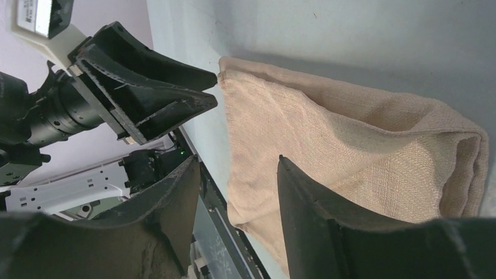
Question: Left of the end effector or right of it, where's the cloth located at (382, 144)?
Answer: right

